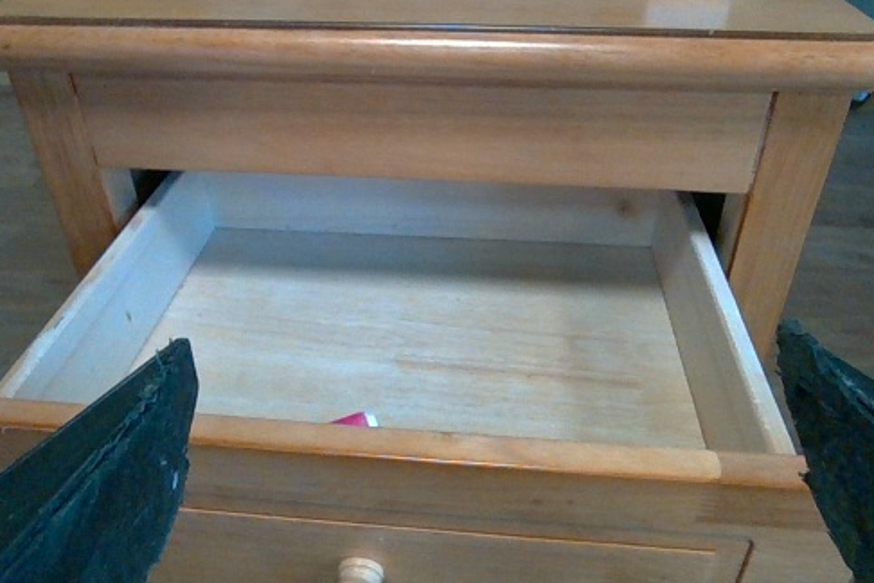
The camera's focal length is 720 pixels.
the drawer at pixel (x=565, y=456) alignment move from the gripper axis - 4 centimetres to the right; 13 centimetres down.
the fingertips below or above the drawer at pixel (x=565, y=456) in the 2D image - Above.
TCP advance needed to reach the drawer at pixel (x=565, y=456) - 10 centimetres.
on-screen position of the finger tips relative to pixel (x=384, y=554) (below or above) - Above.
